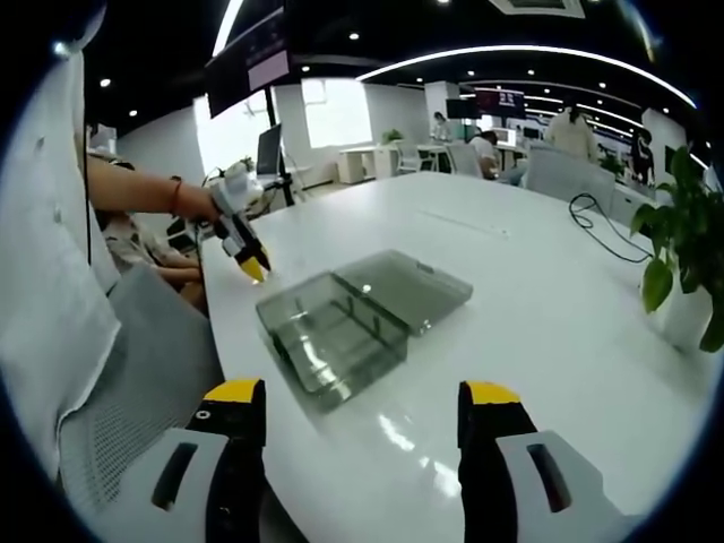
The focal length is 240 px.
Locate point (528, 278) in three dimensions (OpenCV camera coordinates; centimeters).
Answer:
(27.4, 0.3, 32.8)

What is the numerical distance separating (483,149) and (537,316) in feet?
6.376

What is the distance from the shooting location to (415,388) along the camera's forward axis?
21.3 cm

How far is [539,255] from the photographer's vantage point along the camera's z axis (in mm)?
383

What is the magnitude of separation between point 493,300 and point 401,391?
7.48 inches

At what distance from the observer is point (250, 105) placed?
3476 millimetres

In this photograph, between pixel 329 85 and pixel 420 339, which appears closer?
pixel 420 339

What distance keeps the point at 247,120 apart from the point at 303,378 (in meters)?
5.144

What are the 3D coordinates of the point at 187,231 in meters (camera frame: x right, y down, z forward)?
(-1.611, -0.418, 1.741)

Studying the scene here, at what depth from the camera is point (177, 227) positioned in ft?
5.776

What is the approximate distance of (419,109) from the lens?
545.0 cm

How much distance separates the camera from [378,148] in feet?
12.343

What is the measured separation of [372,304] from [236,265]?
1.260 ft

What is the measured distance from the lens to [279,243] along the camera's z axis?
1.870 ft

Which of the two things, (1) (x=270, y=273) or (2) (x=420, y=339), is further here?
(1) (x=270, y=273)

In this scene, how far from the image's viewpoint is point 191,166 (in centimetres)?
341.5

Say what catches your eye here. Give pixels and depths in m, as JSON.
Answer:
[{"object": "box", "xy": [335, 333], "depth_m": 0.291}]

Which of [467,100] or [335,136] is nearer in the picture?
[467,100]
